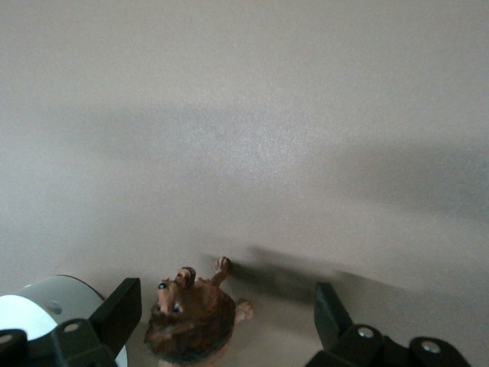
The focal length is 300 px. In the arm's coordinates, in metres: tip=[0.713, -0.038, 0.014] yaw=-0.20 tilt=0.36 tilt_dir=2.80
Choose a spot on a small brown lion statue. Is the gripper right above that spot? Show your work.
Small brown lion statue: at (195, 325)
Going straight down, the gripper lands at: (228, 298)
Error right in the image ≈ 0.007 m (measured in the arm's xy plane; from this camera angle, the point appears left of the landing spot)
Error up in the image ≈ 0.010 m (measured in the arm's xy plane; from this camera angle, the point appears below the landing spot)
Image right, in the arm's axes = (cos(yaw), sin(yaw)) = (cos(-0.20), sin(-0.20)) = (0.980, -0.199)
Image up, in the arm's axes = (-sin(yaw), cos(yaw)) = (0.199, 0.980)
Move = error right × image right + error up × image up = 0.007 × (0.980, -0.199) + 0.010 × (0.199, 0.980) = (0.009, 0.008) m
Target = tip + move = (0.713, -0.038) + (0.009, 0.008) = (0.722, -0.030) m
Length of the move = √(0.009² + 0.008²) = 0.012 m
Lined up (within 0.02 m)? 0.012 < 0.02, so yes
